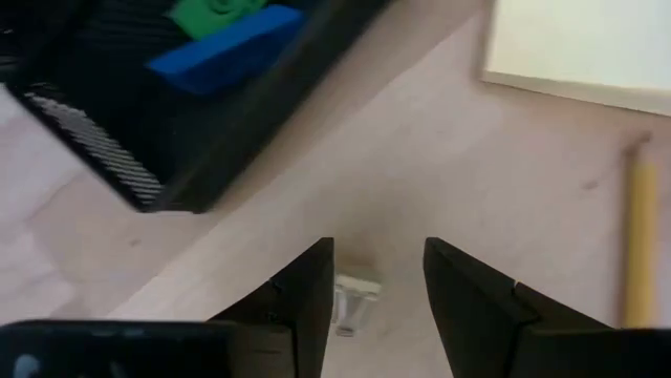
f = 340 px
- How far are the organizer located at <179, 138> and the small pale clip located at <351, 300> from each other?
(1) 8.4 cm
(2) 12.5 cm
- 1
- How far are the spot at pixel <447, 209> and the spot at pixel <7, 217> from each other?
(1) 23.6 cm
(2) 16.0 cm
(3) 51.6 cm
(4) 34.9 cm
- 2
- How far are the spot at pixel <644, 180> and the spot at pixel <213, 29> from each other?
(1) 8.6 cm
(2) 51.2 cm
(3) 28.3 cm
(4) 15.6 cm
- 4
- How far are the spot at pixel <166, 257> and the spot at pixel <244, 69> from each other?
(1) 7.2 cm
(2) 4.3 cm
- 1
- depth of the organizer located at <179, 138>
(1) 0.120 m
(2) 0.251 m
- 1
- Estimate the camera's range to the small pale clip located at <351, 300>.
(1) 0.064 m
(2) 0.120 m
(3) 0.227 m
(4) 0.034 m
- 2
